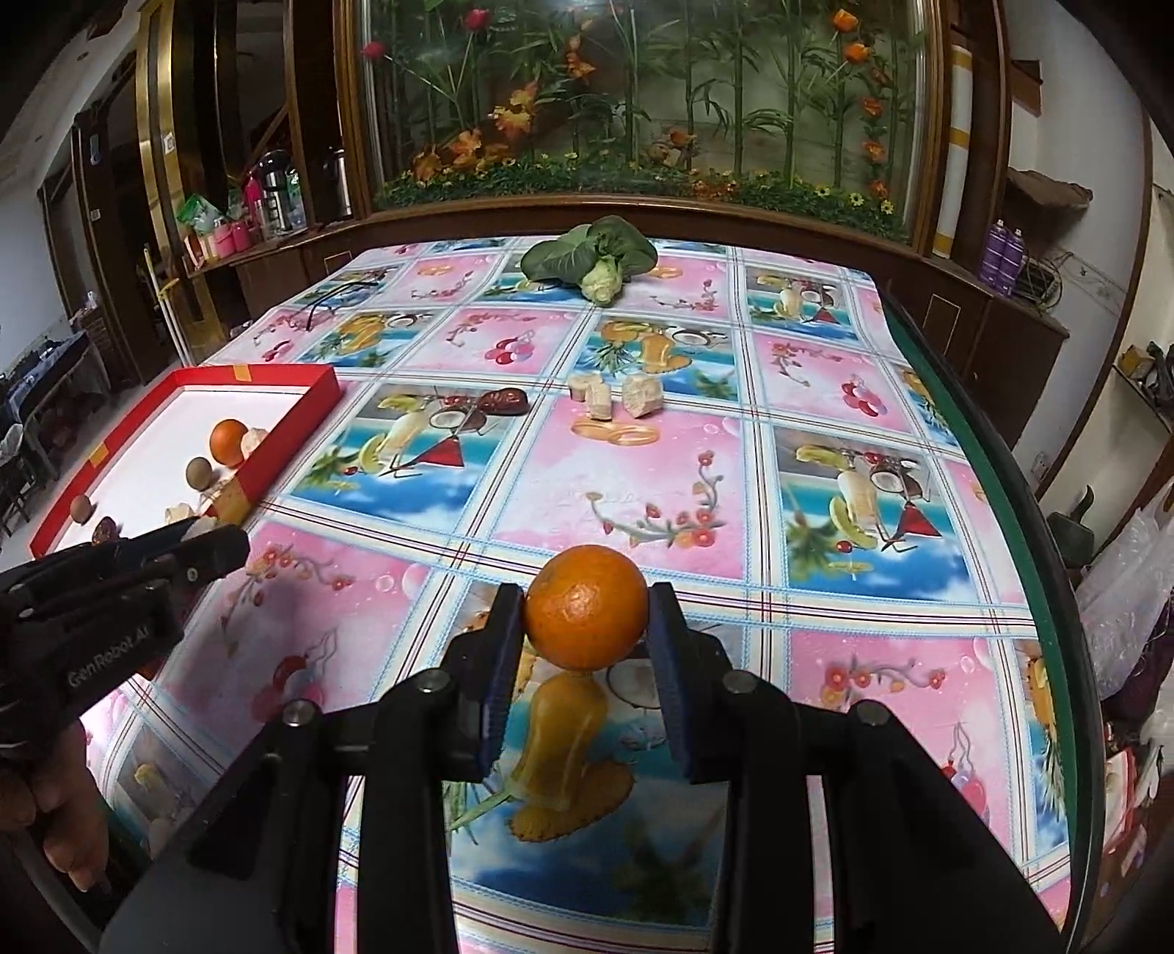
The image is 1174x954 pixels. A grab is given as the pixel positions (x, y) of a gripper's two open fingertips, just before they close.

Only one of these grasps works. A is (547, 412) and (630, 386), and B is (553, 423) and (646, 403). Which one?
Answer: A

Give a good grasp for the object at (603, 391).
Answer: [[564, 374], [620, 436]]

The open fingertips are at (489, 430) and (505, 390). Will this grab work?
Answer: Yes

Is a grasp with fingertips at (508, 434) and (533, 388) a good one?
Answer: Yes

